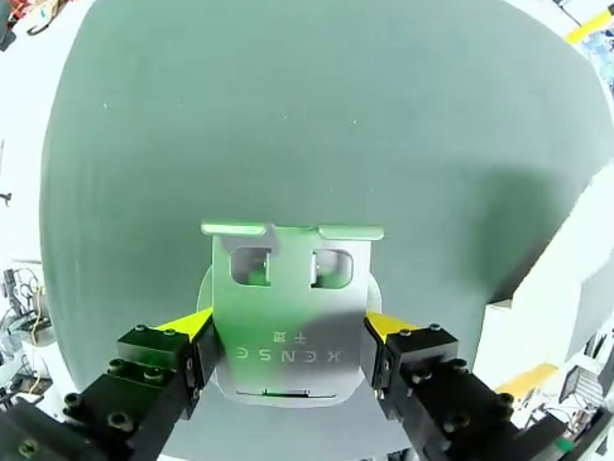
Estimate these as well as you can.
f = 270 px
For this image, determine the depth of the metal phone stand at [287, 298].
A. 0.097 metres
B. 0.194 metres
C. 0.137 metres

A. 0.097 metres

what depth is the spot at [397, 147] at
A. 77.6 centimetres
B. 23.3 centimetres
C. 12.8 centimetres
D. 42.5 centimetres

B. 23.3 centimetres

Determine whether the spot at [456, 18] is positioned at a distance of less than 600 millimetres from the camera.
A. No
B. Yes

B. Yes

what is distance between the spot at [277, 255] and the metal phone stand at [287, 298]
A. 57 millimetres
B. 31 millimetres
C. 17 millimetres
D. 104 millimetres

C. 17 millimetres

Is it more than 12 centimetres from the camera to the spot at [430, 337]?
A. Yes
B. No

B. No

